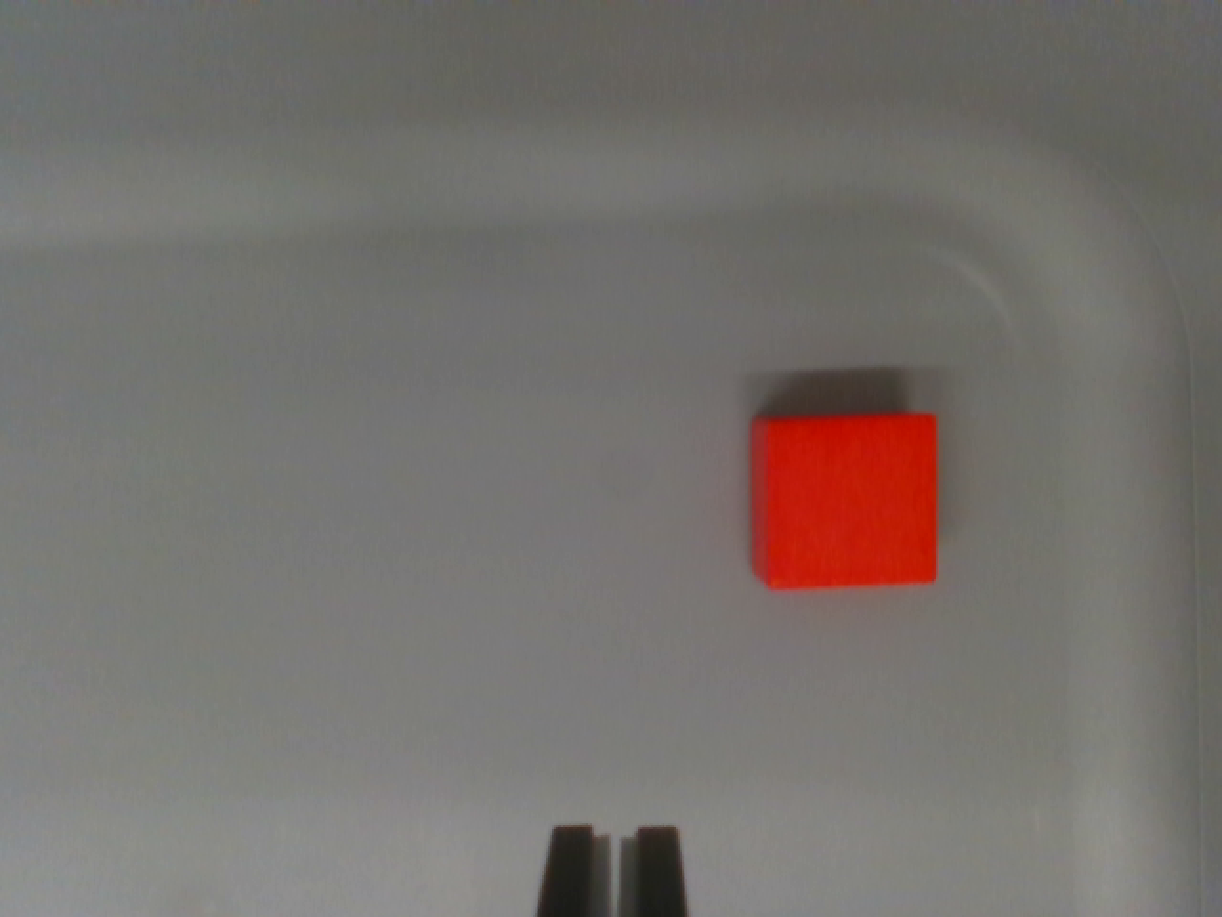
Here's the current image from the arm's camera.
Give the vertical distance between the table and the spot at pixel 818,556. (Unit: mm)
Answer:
About 18 mm
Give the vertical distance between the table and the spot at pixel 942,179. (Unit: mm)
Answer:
About 0 mm
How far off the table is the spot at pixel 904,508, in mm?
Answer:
About 17 mm
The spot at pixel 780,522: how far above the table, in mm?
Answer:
About 17 mm
